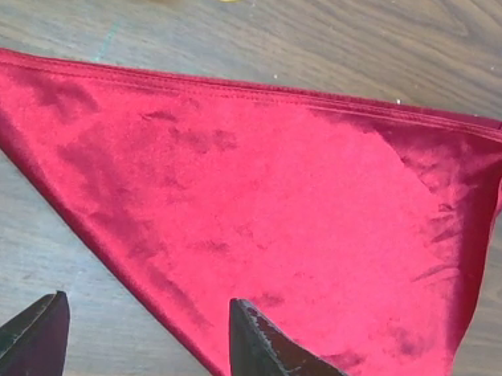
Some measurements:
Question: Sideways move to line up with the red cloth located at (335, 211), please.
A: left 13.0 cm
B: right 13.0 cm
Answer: B

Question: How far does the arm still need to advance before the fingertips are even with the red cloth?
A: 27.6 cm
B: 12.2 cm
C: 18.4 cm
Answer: C

